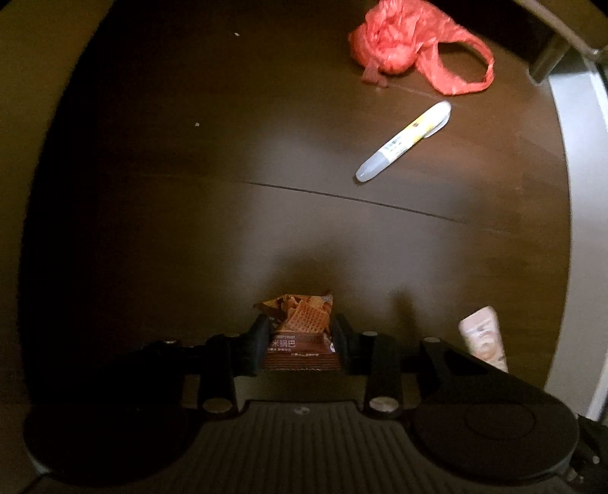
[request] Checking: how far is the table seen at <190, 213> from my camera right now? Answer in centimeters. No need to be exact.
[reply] roughly 23 centimeters
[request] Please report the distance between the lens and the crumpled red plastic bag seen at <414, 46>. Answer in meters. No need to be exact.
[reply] roughly 0.22 meters
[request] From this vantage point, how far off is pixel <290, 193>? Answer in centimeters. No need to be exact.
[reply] roughly 23 centimeters
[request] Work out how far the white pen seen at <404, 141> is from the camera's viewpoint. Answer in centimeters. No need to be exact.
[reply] roughly 23 centimeters
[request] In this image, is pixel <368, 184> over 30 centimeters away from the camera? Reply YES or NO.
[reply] NO
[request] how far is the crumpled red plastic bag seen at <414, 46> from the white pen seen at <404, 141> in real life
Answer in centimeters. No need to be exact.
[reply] roughly 12 centimeters
